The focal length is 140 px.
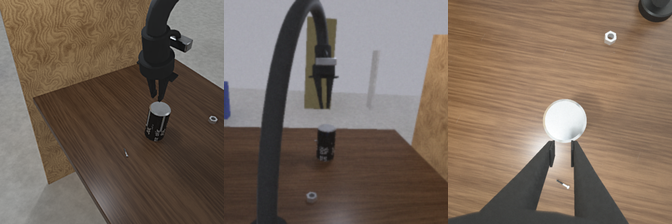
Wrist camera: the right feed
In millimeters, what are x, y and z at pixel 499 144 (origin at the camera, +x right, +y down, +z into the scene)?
(-137, 75, 342)

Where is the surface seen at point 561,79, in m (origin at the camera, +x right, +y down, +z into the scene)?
(0.004, -0.078, 0.349)

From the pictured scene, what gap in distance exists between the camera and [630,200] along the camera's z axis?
299 millimetres

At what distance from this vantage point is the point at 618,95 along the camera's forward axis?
331 millimetres

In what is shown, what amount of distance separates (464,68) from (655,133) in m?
0.481

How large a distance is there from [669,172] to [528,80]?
0.383 m

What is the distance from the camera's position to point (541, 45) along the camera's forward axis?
36.6cm

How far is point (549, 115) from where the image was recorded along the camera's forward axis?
8.50 inches

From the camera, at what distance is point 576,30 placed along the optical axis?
1.190 ft

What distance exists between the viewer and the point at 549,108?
0.217 metres

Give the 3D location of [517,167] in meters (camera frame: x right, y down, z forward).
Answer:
(-0.093, 0.125, 0.331)

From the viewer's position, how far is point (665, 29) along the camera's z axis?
13.45 inches

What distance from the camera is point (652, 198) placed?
29.5 centimetres

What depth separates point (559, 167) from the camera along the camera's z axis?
322 millimetres
